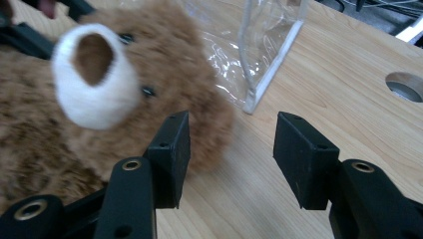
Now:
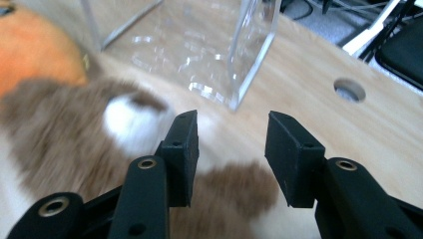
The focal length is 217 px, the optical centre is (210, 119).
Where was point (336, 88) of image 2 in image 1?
[389, 84]
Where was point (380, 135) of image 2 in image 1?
out of view
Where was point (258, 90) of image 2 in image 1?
[283, 87]
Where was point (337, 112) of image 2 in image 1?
[394, 116]
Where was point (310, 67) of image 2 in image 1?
[352, 58]
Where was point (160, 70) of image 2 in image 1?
hidden
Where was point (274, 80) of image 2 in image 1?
[304, 74]
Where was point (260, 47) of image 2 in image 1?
[285, 36]
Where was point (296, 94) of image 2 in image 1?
[334, 92]
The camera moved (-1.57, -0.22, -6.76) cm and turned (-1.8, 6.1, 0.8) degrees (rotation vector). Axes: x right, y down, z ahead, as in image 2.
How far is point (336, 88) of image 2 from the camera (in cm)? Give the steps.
In image 1: (389, 84)
Lens distortion: small
Corrected for the turn = (389, 84) rotated by (1.8, -6.1, -0.8) degrees = (354, 78)
Shift in x = 354 − 336 = 18 px
Pixels from centre = 354 − 210 = 144 px
Depth = (focal length × move right − pixels from centre × move ahead) / shift = (217 × (-1.57) − 144 × (-6.76)) / 18 = (-340.69 − (-973.44)) / 18 = 632.75 / 18 = 35.2 cm
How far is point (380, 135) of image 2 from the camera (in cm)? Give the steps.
In image 1: out of view, so can't triangulate
Estimated depth ≈ 29.3 cm
